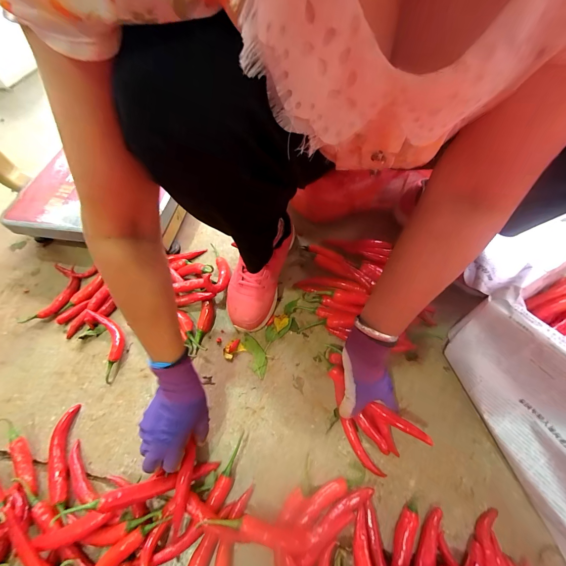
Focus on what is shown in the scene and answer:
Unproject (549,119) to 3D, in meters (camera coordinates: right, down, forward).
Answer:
(0.179, -0.110, 0.189)

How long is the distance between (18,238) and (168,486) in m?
0.67

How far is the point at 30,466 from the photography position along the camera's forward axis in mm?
407

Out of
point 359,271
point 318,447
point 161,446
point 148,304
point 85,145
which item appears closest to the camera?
point 85,145

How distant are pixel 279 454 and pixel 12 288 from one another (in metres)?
0.63

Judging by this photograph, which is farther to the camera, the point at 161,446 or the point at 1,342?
the point at 1,342

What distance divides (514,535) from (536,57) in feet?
1.65

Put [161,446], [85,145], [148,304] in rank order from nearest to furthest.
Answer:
1. [85,145]
2. [148,304]
3. [161,446]

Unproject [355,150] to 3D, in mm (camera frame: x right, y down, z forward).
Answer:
(57, -104, 220)

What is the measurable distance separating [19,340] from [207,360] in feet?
1.22

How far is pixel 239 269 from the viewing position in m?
0.50

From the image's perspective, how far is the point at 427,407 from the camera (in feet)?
1.38

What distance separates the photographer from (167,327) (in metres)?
0.33

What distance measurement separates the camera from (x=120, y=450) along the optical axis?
0.42 meters

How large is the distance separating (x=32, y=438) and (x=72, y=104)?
49.6 cm

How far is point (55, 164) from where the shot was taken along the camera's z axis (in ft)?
2.06

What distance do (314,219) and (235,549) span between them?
0.55m

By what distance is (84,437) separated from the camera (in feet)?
1.42

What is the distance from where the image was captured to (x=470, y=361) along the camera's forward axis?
40.1 cm

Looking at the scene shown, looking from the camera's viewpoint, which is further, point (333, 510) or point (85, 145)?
point (333, 510)

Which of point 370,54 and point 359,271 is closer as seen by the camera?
point 370,54

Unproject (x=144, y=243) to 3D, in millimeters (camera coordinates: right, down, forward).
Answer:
(-148, -42, 300)

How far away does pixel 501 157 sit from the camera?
0.22 meters
